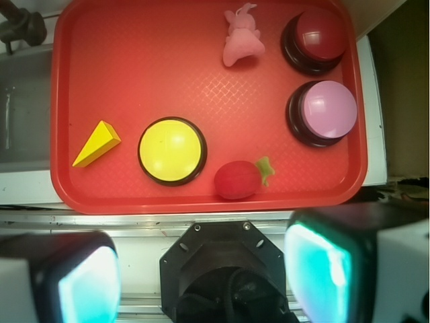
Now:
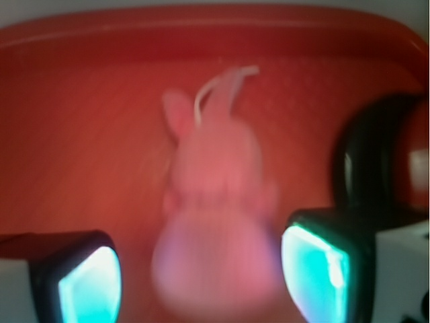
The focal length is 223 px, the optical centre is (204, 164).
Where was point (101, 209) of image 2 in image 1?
[203, 47]
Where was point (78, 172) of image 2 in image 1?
[196, 35]
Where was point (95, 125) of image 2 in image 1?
[201, 21]
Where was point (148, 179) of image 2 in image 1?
[219, 38]
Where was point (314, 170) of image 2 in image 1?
[275, 40]
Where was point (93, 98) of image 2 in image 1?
[201, 13]
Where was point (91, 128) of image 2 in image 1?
[200, 22]
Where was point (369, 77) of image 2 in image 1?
[300, 10]
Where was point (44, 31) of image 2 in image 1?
out of view
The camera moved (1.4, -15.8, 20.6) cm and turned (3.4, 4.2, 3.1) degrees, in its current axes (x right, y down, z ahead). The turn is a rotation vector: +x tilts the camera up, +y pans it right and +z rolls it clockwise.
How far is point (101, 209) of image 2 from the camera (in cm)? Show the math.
In image 1: (203, 47)
Lens distortion: small
Corrected for the turn = (203, 47) rotated by (-3.4, -4.2, -3.1) degrees = (181, 64)
Shift in y = 64 − 209 = -145 px
Pixels from centre = 64 − 164 = -100 px
Depth = (focal length × move down − pixels from centre × move ahead) ÷ shift = (223 × (-15.8) − (-100) × 20.6) ÷ (-145) = (-3523.4 − (-2060)) ÷ (-145) = -1463.4 ÷ (-145) = 10.1 cm
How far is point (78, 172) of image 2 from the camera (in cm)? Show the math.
In image 1: (196, 35)
Lens distortion: small
Corrected for the turn = (196, 35) rotated by (-3.4, -4.2, -3.1) degrees = (174, 52)
Shift in y = 52 − 172 = -120 px
Pixels from centre = 52 − 164 = -112 px
Depth = (focal length × move down − pixels from centre × move ahead) ÷ shift = (223 × (-15.8) − (-112) × 20.6) ÷ (-120) = (-3523.4 − (-2307.2)) ÷ (-120) = -1216.2 ÷ (-120) = 10.1 cm
